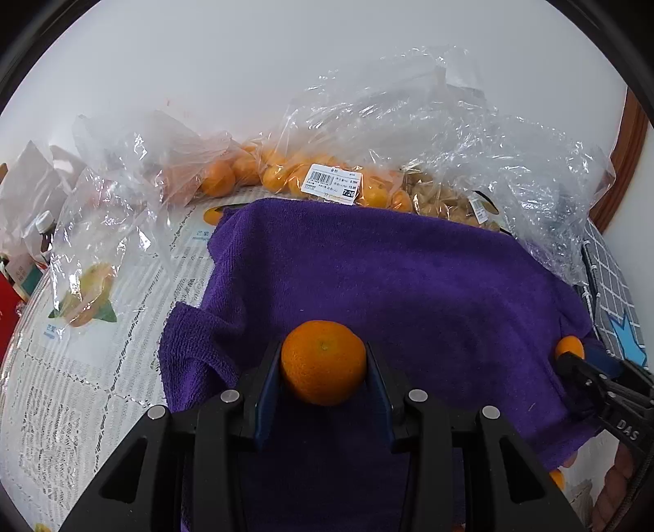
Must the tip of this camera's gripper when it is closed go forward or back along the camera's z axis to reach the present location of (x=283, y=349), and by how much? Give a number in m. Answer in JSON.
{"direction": "back", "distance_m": 0.022}

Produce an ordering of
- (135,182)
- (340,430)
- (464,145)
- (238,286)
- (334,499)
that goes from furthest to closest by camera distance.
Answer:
(464,145)
(135,182)
(238,286)
(340,430)
(334,499)

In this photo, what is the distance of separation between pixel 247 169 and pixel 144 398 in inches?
9.98

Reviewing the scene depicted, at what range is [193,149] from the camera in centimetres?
20.5

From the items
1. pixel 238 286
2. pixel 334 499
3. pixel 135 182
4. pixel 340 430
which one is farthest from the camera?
pixel 135 182

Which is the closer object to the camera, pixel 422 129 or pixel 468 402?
pixel 468 402

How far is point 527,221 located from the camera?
0.713ft

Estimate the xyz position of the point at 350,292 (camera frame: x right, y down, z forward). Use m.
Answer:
(0.019, 0.006, 0.175)

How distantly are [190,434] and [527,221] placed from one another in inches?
13.58

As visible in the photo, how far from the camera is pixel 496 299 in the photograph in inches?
7.37

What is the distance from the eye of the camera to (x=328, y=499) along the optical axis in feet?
0.28

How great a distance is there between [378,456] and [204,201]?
270 millimetres

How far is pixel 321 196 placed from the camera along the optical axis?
0.24 metres

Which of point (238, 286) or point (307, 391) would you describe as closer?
point (307, 391)

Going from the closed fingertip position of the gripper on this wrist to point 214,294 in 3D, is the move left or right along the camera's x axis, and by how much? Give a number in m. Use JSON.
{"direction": "left", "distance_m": 0.055}

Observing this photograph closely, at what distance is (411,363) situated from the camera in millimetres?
141

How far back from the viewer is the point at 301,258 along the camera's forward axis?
0.18m

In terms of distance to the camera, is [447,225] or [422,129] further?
[422,129]

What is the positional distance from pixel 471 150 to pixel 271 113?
254 mm

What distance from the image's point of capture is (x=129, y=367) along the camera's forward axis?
115 mm

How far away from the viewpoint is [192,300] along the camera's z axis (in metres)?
0.16

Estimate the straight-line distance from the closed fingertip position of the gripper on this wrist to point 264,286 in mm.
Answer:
58

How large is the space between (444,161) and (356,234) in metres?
0.17

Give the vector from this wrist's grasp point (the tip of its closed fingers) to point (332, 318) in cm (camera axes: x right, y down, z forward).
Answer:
(0.7, -1.3, 2.7)

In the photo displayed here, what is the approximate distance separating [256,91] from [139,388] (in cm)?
33.7

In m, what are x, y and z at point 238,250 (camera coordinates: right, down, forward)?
(-0.051, -0.020, 0.145)

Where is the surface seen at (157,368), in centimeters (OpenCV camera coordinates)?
(-9.9, 5.0, 12.0)
